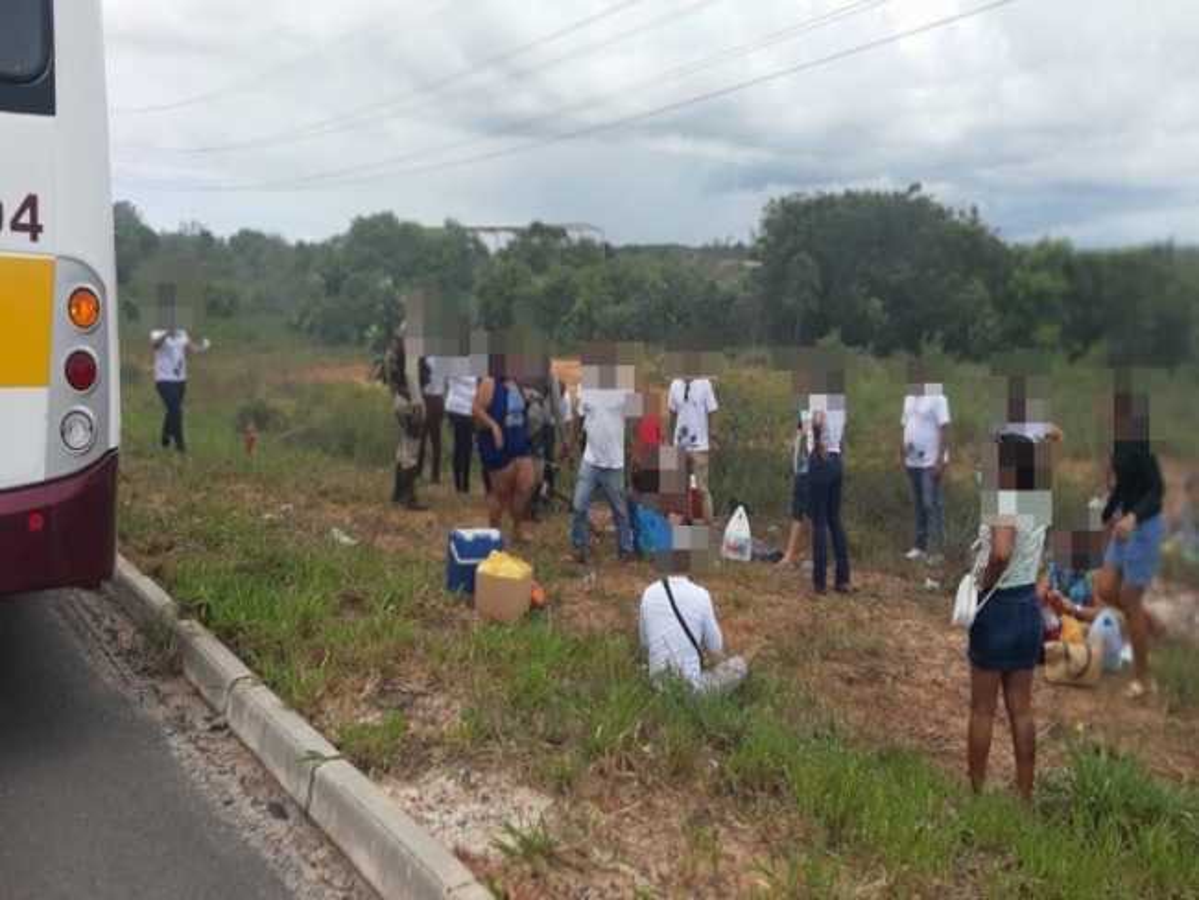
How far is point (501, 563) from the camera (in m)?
5.961
